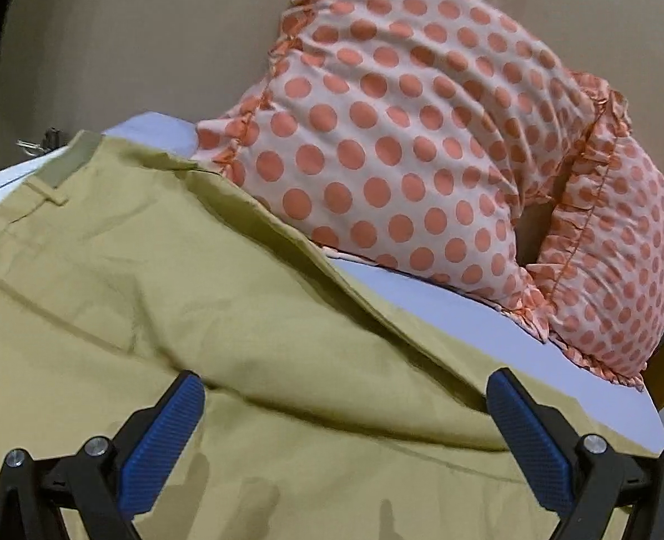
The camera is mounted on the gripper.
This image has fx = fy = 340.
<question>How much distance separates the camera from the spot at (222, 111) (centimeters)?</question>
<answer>Roughly 46.2cm.</answer>
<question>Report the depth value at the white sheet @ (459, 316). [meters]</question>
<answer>Looks like 0.357m.</answer>
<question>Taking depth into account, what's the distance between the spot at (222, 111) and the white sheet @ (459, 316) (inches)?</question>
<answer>17.2in</answer>
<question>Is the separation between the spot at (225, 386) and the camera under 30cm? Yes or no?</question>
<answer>Yes</answer>
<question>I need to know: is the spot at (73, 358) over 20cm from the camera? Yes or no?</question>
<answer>No</answer>
